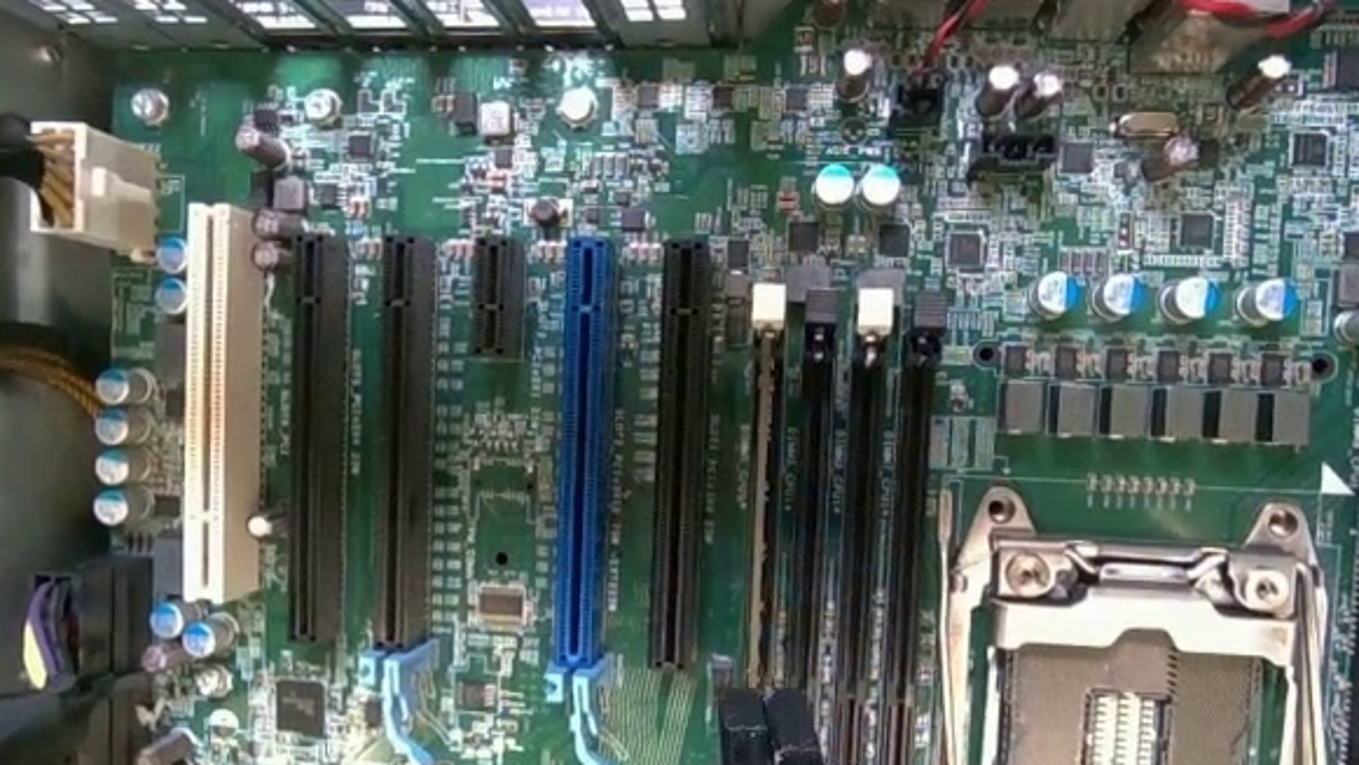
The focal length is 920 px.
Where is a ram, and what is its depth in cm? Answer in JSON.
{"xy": [766, 518], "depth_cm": 19.5}
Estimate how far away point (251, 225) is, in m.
0.197
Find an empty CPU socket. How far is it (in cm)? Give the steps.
Position in the image: (1135, 728)
Edge pixels: (948, 663), (1285, 683)
Apparent span = sqrt((1285 - 948)^2 + (683 - 663)^2) = 338 px
Actual span: about 6.8 cm
Depth = focal length * actual span / apparent span = 920 * 6.8 / 338 = 18.5 cm
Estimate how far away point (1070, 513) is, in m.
0.190
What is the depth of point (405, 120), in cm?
20.3
